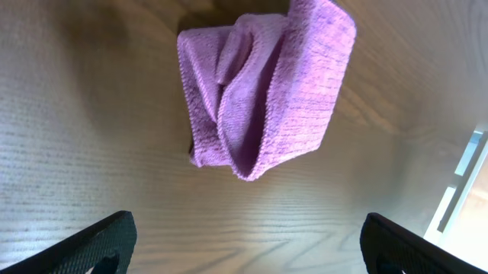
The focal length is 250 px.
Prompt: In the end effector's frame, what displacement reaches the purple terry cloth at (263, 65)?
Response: Right by 12 mm, up by 45 mm, forward by 84 mm.

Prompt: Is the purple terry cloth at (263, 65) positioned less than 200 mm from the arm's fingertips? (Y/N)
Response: Y.

